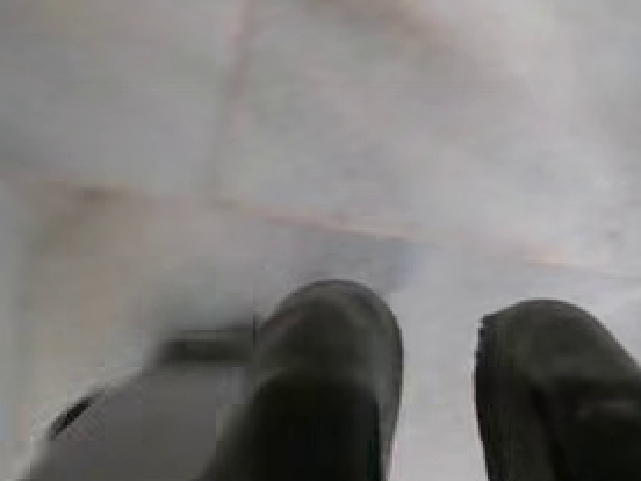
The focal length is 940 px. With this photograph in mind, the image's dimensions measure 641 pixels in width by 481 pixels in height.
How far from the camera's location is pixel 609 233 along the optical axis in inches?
25.36

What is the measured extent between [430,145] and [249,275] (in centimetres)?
15.2

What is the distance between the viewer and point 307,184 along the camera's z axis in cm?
64.3

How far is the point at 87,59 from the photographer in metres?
0.641

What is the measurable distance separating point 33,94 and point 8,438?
0.234m

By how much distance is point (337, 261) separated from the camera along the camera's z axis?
2.112 ft

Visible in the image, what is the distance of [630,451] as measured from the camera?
6.3 cm

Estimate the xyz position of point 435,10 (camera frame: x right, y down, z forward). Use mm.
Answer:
(78, -155, 641)

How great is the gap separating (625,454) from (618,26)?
0.627m

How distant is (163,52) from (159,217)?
11.0 centimetres

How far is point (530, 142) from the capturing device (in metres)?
0.642

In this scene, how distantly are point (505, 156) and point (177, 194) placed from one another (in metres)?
0.224

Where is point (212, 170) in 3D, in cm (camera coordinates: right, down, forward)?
(-7.3, -4.7, 64.3)

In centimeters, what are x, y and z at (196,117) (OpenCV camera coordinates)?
(-8.3, -8.2, 64.2)

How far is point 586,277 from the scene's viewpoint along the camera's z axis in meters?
0.645

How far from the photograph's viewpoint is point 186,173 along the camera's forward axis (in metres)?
0.643

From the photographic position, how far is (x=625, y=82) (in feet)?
2.105
